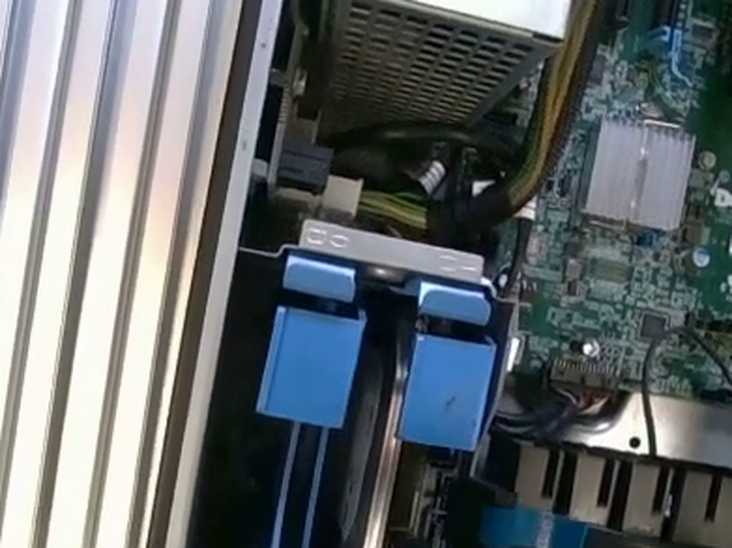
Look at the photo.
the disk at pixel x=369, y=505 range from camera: 183 mm
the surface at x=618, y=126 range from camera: 319 mm
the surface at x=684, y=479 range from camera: 252 mm
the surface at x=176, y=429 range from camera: 158 mm
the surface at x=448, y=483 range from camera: 181 mm
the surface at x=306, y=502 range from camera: 212 mm
